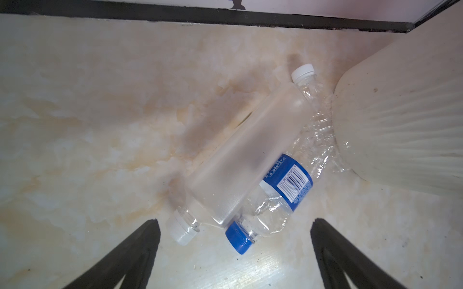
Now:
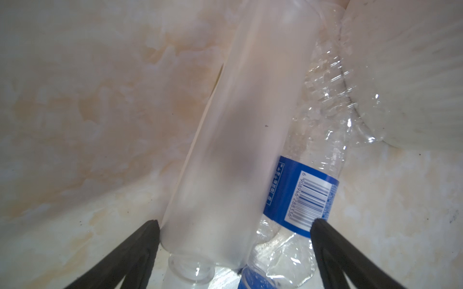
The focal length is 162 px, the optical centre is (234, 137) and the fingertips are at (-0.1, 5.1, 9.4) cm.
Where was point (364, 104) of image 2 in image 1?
[339, 147]
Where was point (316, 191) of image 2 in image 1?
[299, 178]
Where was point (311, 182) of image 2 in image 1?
[298, 172]
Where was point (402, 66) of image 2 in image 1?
[362, 127]
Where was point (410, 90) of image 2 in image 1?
[366, 142]
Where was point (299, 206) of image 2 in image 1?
[287, 182]
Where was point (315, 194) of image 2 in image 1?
[298, 180]
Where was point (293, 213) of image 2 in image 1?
[282, 184]
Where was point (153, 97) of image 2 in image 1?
[217, 115]
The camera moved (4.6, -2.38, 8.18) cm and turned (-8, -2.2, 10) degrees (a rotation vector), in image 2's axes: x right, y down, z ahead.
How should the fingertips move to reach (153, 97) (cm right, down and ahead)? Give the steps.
Match in image 1: (217, 115)
Lens distortion: small
With the camera's turn undone = (217, 115) rotated by (8, 2.2, -10) degrees = (217, 94)
Disparity in x = 217 - 153 = 64 px
Pixels from centre = 217 - 234 = -17 px
Depth = (focal length * move right - pixels from centre * move ahead) / disparity = (162 * 4.6 - (-17) * 8.18) / 64 = (745.2 - (-139.06)) / 64 = 884.26 / 64 = 13.8 cm
Right of the camera ~ -6.9 cm
Down from the camera ~ -3.2 cm
From the fingertips = (right, down, depth) - fingertips = (-6.9, -3.2, 13.8) - (-0.1, 5.1, 9.4) = (-6.8, -8.3, 4.4) cm
If I closed now, would that point be between the fingertips? no
